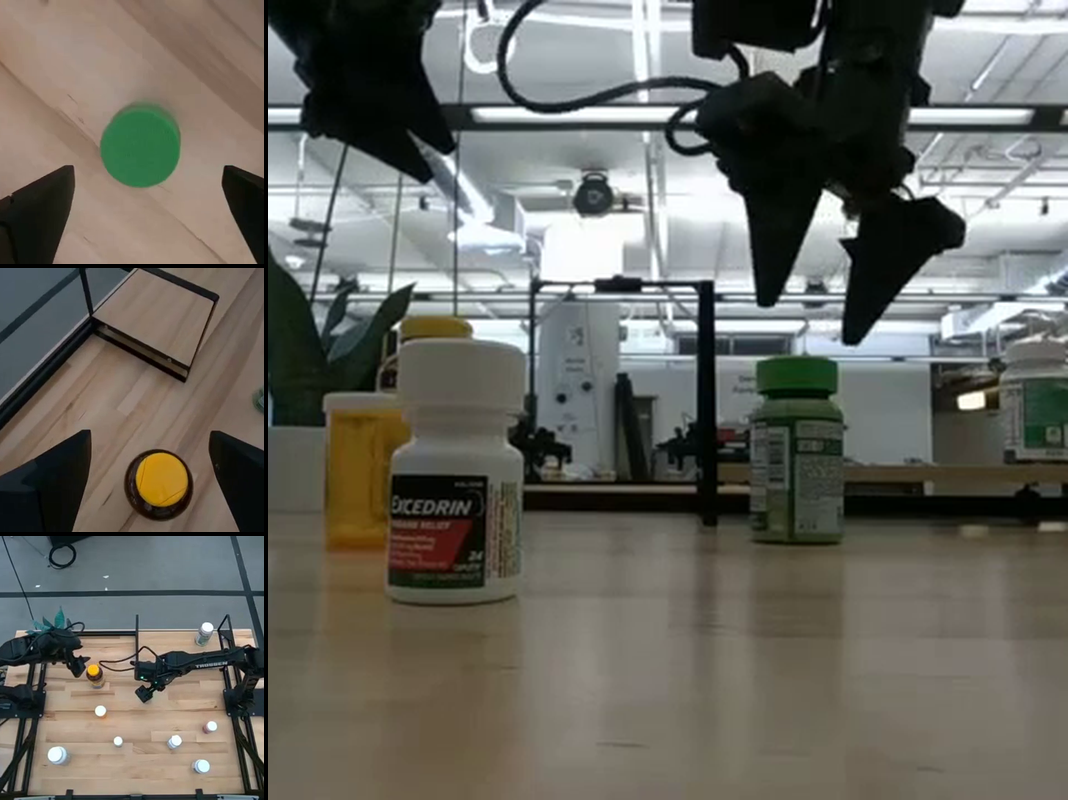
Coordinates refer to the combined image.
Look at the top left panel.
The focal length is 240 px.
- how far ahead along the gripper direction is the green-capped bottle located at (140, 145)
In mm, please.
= 23
